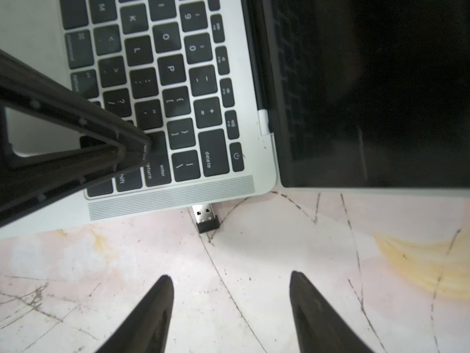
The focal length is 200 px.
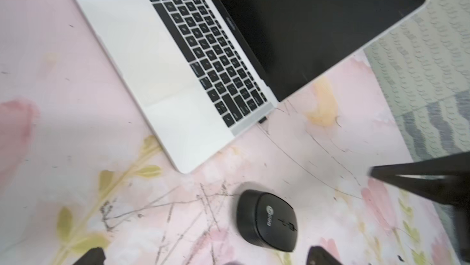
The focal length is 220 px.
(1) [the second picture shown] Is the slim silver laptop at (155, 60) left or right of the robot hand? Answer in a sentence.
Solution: The slim silver laptop at (155, 60) is positioned to the gripper's left.
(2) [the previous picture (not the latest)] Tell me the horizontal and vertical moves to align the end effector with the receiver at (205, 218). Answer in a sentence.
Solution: The planar move that aligns the end effector with the receiver at (205, 218) is 1.7cm left and 0.6cm up.
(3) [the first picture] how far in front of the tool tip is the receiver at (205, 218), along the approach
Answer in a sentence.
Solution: Ignoring sideways offset, the receiver at (205, 218) is ahead of the fingertips along the tool axis by 3.9cm.
